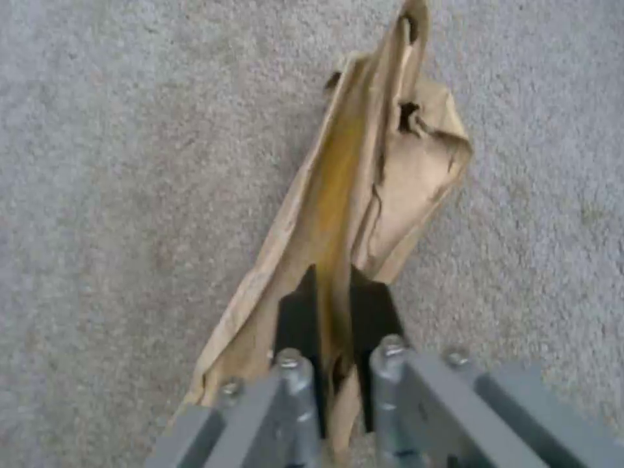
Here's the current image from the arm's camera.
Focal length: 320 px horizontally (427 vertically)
1. Please estimate how far the spot at (498, 234) lies from the tan crumpled scrap at (390, 188). Answer in millimetres.
66 mm.
2. Compare the depth of the spot at (498, 234) and the spot at (349, 195); which is closer to the camera?
The spot at (349, 195).
3. Find the distance between the spot at (87, 333) and the camera. Answer in millimetres.
139 mm.
4. Estimate the distance that separates the spot at (245, 290) and the spot at (565, 369). Answer in millimetres.
157 mm.
5. Estimate the distance from the camera to the spot at (336, 173). Answer in millimetres.
149 mm.
6. Need depth of the spot at (565, 369) from the camera. Answer in millimetres.
155 mm.
